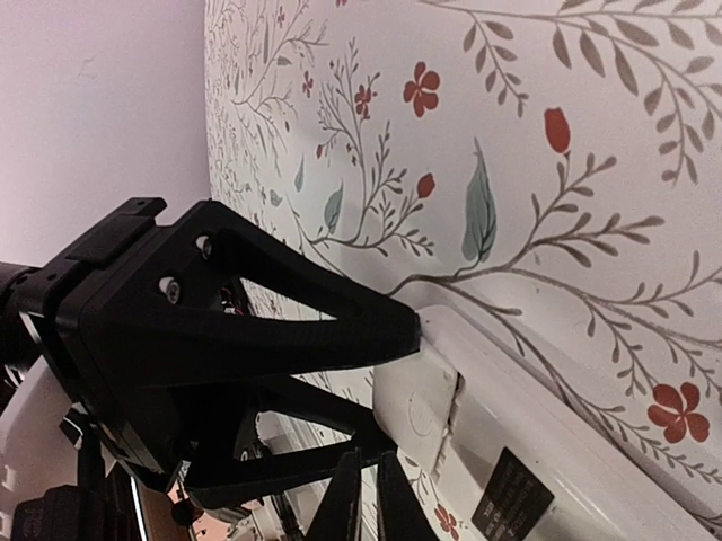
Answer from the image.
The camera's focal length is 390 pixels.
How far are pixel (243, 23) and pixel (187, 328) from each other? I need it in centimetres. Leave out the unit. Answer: 30.1
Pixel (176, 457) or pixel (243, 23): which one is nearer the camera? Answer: pixel (176, 457)
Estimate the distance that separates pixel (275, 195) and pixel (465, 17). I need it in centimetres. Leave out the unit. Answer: 20.1
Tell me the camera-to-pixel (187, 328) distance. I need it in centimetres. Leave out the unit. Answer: 7.8
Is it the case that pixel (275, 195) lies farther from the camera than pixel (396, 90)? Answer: Yes.
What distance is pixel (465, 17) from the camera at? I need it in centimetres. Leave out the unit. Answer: 8.1
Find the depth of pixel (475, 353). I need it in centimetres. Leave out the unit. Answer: 9.1
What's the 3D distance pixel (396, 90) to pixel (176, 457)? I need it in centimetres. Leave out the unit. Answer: 14.4
